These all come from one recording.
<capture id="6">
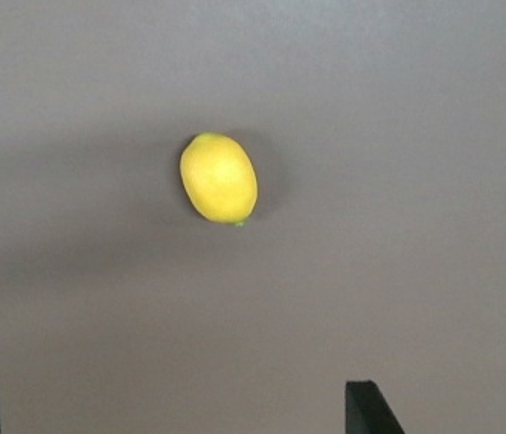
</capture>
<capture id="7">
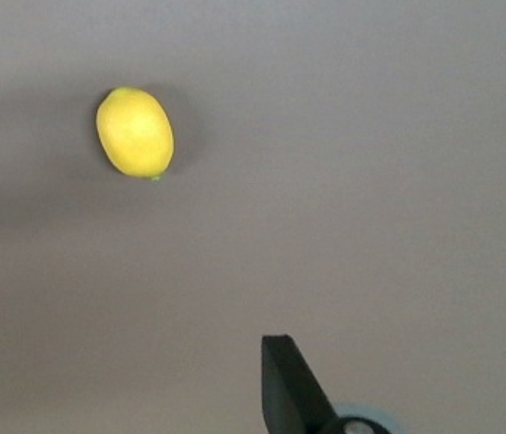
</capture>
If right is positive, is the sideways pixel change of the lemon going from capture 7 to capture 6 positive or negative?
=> positive
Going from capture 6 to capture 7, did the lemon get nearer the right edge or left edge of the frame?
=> left edge
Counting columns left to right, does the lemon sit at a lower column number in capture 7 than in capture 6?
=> yes
